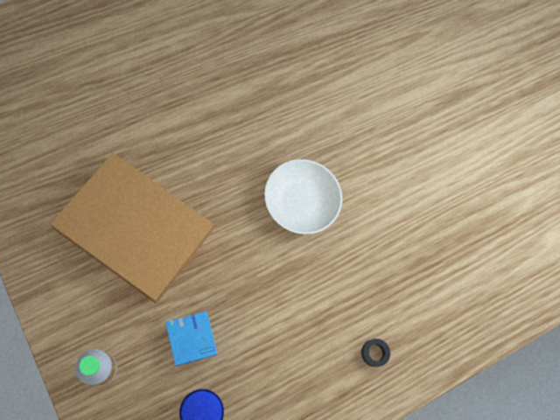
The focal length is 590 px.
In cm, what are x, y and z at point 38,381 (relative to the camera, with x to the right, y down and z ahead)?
(-78.9, 56.3, 190.5)

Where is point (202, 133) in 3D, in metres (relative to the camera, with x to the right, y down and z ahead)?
(-0.163, -0.161, 1.231)

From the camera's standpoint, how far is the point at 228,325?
112.1 centimetres

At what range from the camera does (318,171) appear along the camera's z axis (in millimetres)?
1217

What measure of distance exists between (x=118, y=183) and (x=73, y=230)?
0.122 metres

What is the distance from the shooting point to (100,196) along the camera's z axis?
3.647 ft

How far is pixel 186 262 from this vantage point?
3.705ft

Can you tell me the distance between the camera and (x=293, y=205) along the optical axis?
1.209m

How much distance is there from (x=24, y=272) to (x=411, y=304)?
2.477ft

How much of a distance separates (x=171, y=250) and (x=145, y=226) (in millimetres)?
69

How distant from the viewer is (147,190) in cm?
112.9

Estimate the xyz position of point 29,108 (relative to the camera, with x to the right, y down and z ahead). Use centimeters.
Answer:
(-51.3, -20.7, 119.1)

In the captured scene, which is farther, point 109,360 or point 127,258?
point 127,258

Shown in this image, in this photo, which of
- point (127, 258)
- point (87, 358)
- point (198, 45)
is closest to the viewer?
point (87, 358)

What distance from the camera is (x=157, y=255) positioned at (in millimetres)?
1094

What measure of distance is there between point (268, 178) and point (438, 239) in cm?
37.9

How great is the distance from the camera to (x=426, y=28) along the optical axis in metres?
1.396

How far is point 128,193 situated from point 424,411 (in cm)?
143.6

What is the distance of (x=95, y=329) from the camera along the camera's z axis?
3.550ft

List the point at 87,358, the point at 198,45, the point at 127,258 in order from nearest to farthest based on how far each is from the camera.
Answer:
1. the point at 87,358
2. the point at 127,258
3. the point at 198,45

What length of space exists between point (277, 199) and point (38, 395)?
121.4 centimetres
